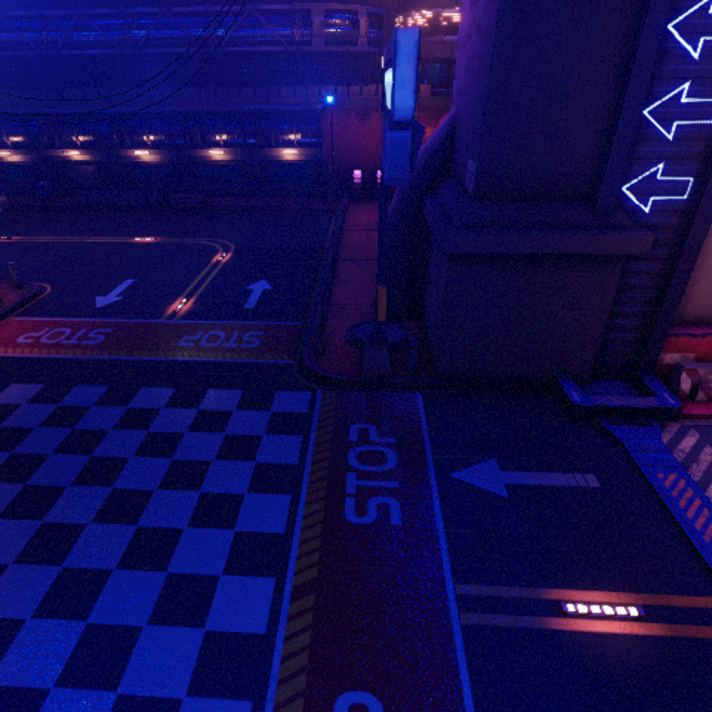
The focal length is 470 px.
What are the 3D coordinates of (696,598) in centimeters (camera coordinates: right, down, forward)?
(527, 378, 757)

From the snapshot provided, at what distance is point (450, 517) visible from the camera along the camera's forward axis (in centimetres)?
884

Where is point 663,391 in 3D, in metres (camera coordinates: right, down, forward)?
(7.43, 0.88, 11.89)

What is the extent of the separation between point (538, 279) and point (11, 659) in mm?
11964

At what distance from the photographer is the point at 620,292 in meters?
11.8

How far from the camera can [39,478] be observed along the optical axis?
9.41 meters

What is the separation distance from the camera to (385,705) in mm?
6080

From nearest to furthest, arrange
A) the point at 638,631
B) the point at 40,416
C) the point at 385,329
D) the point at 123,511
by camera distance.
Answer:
the point at 638,631
the point at 123,511
the point at 40,416
the point at 385,329

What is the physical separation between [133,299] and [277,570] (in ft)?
44.2

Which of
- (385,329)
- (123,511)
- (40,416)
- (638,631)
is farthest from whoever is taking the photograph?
(385,329)

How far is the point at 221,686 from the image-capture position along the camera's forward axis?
20.3 feet

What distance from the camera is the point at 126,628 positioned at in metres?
6.81

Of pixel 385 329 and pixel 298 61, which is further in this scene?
pixel 298 61

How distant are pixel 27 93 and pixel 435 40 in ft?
86.9

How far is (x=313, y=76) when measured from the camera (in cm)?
3314

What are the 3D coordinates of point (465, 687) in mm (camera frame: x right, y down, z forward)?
(1449, 4435, 6310)

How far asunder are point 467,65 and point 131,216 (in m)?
24.0

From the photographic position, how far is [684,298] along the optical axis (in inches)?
495

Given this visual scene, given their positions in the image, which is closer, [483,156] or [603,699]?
[603,699]

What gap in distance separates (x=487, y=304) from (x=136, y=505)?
8.87 metres

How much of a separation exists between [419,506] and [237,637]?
392 cm

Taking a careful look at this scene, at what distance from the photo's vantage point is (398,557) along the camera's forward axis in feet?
26.4

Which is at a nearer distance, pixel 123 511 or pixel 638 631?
pixel 638 631
